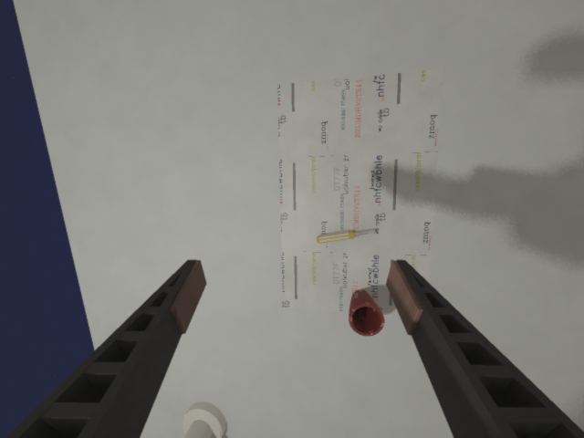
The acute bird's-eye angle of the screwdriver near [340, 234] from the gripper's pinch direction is 11 deg.
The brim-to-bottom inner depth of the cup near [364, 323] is 0.07 m.
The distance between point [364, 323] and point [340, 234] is 0.14 m.
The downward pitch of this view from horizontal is 77 deg.
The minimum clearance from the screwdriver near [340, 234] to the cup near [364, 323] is 0.09 m.
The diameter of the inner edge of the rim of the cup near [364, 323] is 0.04 m.
